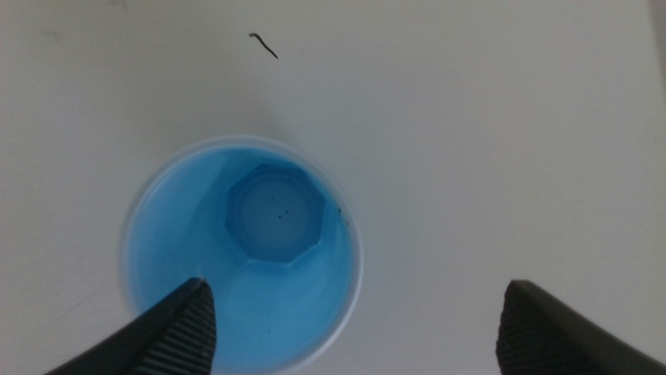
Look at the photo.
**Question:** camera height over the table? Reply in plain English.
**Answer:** The lens's height over the table is 8.6 in.

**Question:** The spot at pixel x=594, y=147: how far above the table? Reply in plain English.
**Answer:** Measured up from the table, the spot at pixel x=594, y=147 is at 0.0 in.

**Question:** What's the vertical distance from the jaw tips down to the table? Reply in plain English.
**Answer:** The fingertips are 4.0 in off the table.

